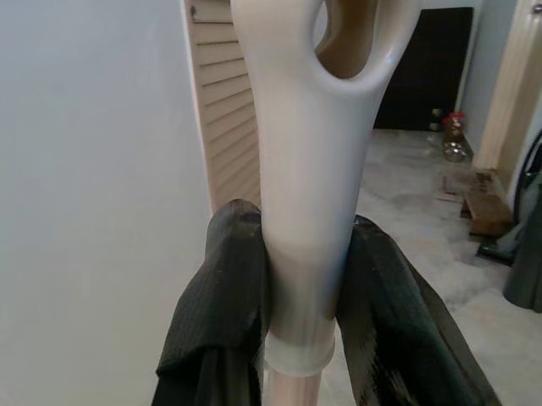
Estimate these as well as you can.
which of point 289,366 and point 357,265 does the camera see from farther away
Point 289,366.
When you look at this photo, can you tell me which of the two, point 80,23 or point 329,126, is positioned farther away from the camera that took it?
Point 80,23.
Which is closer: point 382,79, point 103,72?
Point 382,79.
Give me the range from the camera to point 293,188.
67 mm.
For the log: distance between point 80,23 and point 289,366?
568 mm.
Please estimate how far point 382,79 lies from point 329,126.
15 mm.
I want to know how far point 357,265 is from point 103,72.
589 mm.
